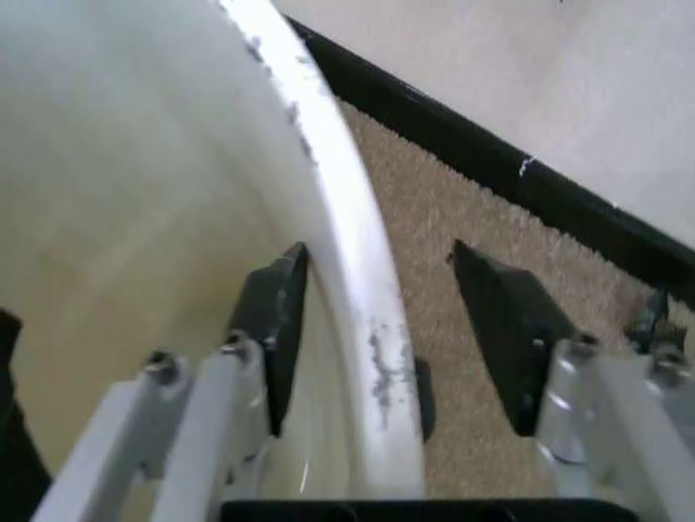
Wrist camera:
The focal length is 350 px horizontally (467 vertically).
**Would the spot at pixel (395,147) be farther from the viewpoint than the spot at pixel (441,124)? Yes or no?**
Yes

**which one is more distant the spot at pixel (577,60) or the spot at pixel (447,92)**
The spot at pixel (447,92)

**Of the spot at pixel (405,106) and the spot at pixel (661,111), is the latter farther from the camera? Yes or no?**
No

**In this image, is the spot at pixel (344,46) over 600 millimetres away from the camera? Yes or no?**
No

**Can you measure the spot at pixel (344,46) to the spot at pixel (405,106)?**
Approx. 68 millimetres

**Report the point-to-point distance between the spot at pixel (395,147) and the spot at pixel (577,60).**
Approx. 172 millimetres

